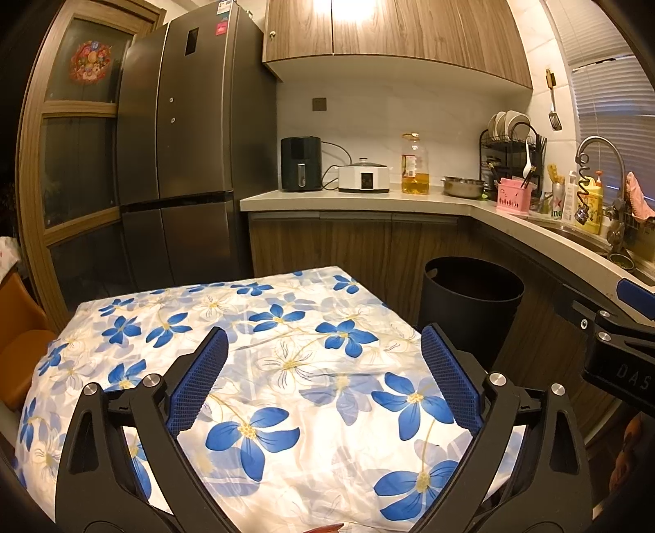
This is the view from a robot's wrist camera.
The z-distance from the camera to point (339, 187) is 1232 millimeters.
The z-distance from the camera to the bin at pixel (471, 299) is 348 millimeters.
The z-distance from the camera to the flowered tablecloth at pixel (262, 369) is 311 millimeters.
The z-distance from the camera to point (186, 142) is 808 millimeters.
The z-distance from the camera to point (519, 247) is 574 millimeters.
